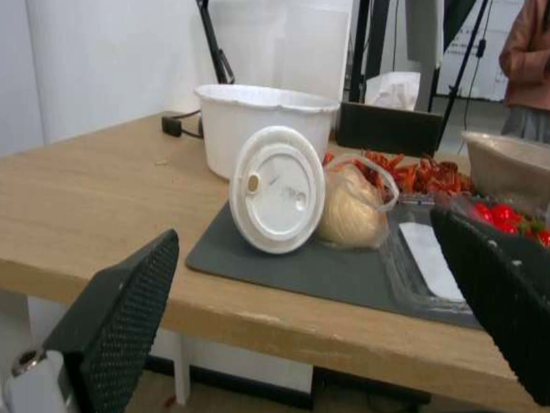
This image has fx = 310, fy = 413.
Q1. How distant is the spot at [547, 332] from the spot at [110, 200]?
[1] 187 mm
[2] 90 mm
[3] 389 mm
A1. [3] 389 mm

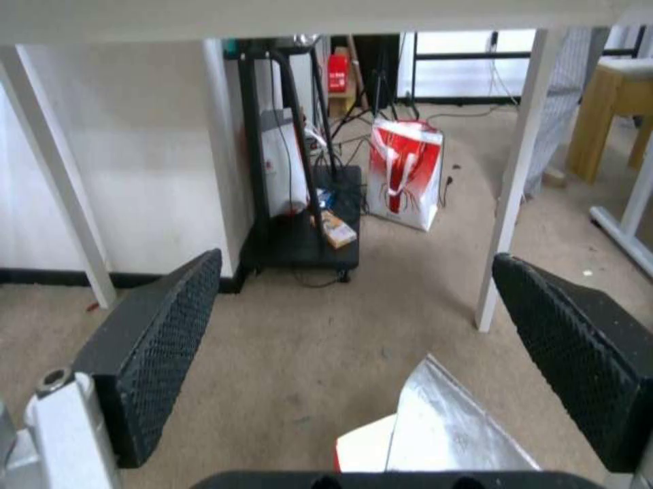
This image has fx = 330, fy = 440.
Q2. How distant is the spot at [577, 144] from the spot at [428, 50]?
[1] 612 mm
[2] 414 mm
[3] 904 mm
[4] 1336 mm
A2. [4] 1336 mm

